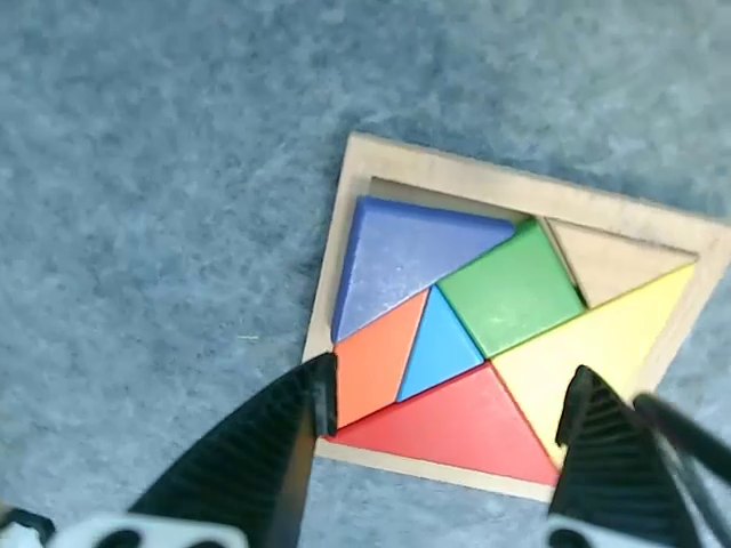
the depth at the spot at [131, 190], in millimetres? Its depth is about 160 mm.
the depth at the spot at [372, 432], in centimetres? It's about 18.9 cm away.
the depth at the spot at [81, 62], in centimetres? Depth: 14.5 cm.
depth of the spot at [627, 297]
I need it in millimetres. Approximately 163 mm.
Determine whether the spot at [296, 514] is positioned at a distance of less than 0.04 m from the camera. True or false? false
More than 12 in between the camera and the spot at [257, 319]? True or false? false
